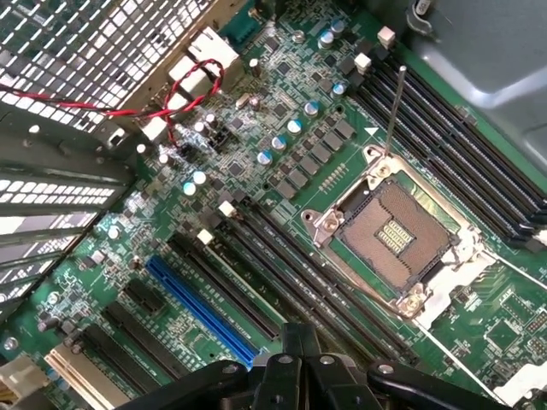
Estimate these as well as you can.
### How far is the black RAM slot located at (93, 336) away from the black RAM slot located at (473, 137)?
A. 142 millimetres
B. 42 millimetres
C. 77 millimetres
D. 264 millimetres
D

